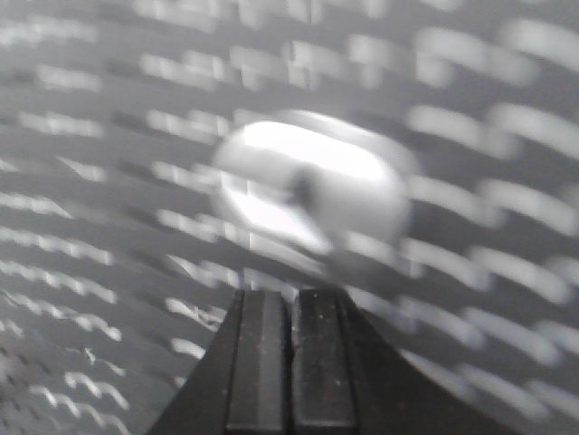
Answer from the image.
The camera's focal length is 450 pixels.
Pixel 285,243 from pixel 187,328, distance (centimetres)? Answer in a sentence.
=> It comes to 6 centimeters.
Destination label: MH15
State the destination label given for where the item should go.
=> The destination label is MH15.
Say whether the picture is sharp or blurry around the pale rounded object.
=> blurry
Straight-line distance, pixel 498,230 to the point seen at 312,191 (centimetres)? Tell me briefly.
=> Just about 4 centimeters.
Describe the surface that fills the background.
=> It is a dark grey surface covered with rows of short, pale, wavy marks.
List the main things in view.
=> dark gripper fingers, pale rounded object, patterned grey surface
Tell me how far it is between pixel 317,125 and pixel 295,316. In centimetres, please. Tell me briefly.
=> ~5 centimeters
